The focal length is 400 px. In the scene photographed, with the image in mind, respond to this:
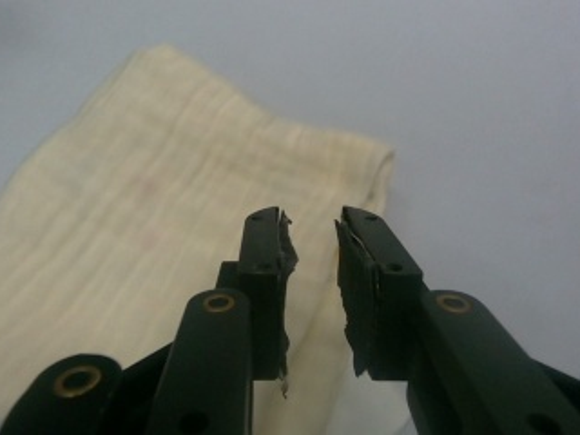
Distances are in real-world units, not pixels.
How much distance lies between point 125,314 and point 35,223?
65 mm

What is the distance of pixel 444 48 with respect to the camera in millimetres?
223

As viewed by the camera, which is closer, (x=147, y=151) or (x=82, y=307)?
(x=82, y=307)

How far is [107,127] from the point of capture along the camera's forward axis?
0.654 ft

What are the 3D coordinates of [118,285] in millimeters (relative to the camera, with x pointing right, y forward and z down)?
(-71, 161, 28)

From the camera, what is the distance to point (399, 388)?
14.4cm

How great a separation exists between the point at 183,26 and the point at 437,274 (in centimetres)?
19.8

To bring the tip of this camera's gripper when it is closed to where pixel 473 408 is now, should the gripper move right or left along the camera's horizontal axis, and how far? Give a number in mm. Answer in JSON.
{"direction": "right", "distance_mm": 19}

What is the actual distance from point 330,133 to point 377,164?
28 mm

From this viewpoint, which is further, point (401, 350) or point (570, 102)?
point (570, 102)

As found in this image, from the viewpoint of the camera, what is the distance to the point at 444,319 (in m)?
0.068

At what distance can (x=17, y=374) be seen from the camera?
0.478ft

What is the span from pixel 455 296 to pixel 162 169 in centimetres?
15.1

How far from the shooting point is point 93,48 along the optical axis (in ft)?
0.749

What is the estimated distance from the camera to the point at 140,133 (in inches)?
7.76

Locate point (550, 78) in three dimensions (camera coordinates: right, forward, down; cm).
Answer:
(13.8, 21.2, -7.4)

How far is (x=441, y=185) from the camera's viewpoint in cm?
18.3

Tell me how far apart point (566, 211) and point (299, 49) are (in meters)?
0.155

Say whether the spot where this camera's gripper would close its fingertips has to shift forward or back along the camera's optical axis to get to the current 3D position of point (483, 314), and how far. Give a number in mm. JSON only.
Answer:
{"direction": "back", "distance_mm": 44}

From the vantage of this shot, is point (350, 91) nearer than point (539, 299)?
No

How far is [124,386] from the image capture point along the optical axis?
57mm

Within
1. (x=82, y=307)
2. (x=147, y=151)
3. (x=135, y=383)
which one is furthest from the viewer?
(x=147, y=151)

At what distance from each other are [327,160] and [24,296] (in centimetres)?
14.5

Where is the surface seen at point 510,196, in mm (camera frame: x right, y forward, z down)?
(99, 180, -9)

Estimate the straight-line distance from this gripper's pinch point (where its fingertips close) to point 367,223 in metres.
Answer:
0.022

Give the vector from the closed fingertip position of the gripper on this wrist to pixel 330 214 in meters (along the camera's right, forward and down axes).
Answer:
(0.013, 0.063, -0.008)

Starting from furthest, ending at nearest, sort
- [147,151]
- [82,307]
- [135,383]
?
[147,151] → [82,307] → [135,383]
